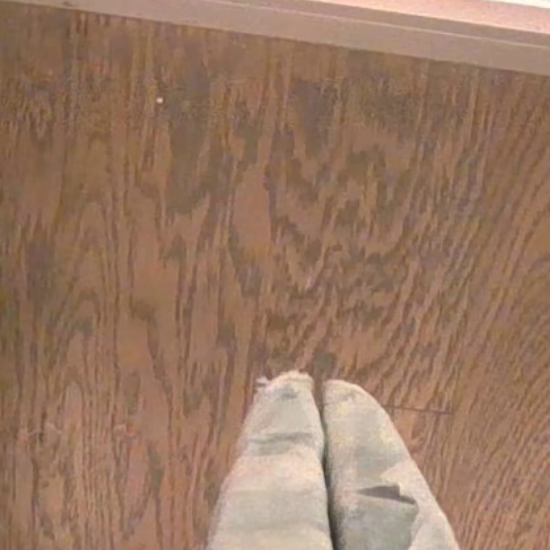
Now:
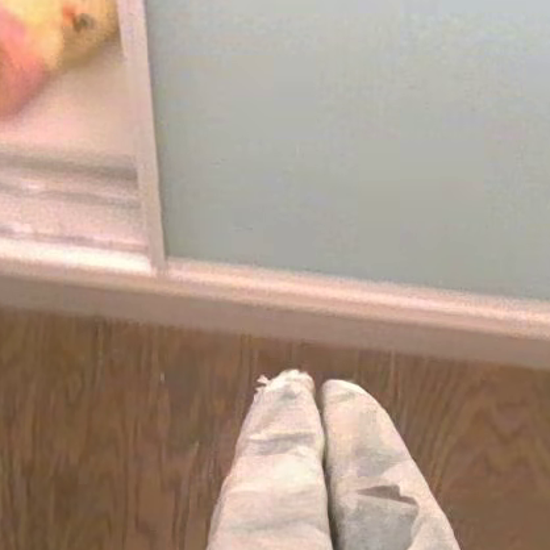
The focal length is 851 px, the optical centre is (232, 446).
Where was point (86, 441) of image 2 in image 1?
[61, 194]
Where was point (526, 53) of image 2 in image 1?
out of view
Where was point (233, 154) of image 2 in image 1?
out of view
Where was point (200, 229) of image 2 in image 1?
out of view
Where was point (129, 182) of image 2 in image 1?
out of view
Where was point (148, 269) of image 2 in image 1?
out of view
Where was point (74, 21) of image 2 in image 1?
out of view
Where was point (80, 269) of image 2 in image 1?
out of view
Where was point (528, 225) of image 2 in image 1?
out of view
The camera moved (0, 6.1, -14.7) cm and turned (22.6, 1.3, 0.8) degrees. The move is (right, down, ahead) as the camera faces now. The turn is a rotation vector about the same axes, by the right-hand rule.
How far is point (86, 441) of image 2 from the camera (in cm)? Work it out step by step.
In image 1: (61, 194)
Lens distortion: small
Without the rotation = (61, 194) rotated by (-22.6, -1.3, -0.8) degrees = (46, 539)
Parallax in y = 539 - 441 = 98 px
Pixels from centre = 539 - 446 = 93 px
Depth = (focal length * move down - pixels from centre * move ahead) / parallax = (851 * 6.1 - 93 * (-14.7)) / 98 = (5191.1 - (-1367.1)) / 98 = 6558.2 / 98 = 66.9 cm
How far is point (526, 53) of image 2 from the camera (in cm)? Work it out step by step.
In image 1: out of view, so can't triangulate
Estimated depth: about 41.6 cm
